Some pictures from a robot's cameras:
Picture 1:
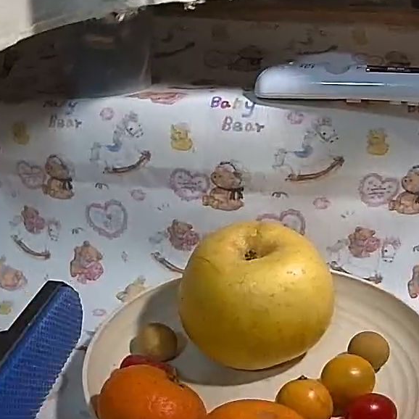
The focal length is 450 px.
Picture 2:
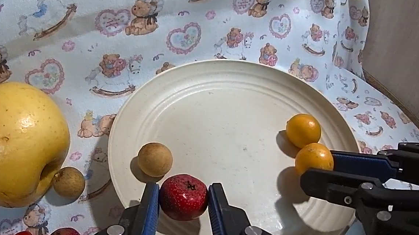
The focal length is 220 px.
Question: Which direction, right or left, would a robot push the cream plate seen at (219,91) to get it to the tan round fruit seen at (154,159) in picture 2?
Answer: left

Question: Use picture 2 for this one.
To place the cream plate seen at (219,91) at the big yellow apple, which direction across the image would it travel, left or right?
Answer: left

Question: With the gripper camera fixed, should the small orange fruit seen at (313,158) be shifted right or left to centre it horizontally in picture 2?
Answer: left

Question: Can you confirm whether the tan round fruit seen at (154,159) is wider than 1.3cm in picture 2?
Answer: Yes

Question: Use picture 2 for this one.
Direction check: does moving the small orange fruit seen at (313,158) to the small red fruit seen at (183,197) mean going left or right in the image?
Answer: left

